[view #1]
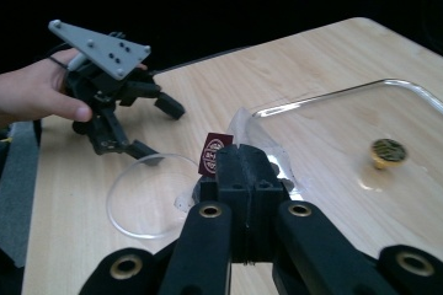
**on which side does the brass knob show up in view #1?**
Right.

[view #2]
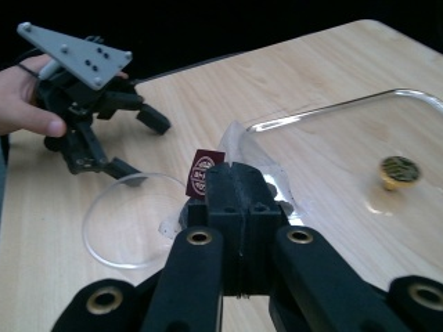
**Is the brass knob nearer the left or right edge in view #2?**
Right.

